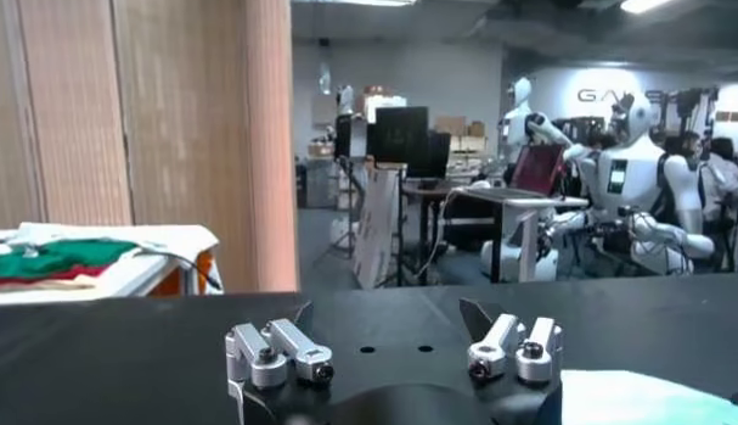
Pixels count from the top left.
distance camera the surface at x=364, y=127
Answer in a sentence. Answer: The surface at x=364, y=127 is at a depth of 3.23m.
The surface at x=618, y=50 or the surface at x=625, y=172: which one is farther away from the camera? Answer in a sentence. Answer: Measured from the camera, the farther of the surface at x=618, y=50 and the surface at x=625, y=172 is the surface at x=618, y=50.
Of the surface at x=449, y=24 and the surface at x=180, y=205, which sits deeper in the scene? Answer in a sentence. Answer: Measured from the camera, the farther of the surface at x=449, y=24 and the surface at x=180, y=205 is the surface at x=449, y=24.
From the surface at x=625, y=172, how far is the surface at x=449, y=24? Answer in a sentence. Answer: The estimated distance from the surface at x=449, y=24 to the surface at x=625, y=172 is 5.35m.
I want to know how far the surface at x=473, y=65 is from the surface at x=364, y=127. Answer in a sentence. Answer: The 3D distance between the surface at x=473, y=65 and the surface at x=364, y=127 comes to 4.02m.
I need to know: is the surface at x=473, y=65 over 3.6m from the camera? Write 1 for yes and 0 for no. Answer: 1
Depth to the surface at x=553, y=94, please. Answer in a sentence. Answer: The estimated depth of the surface at x=553, y=94 from the camera is 6.28m.
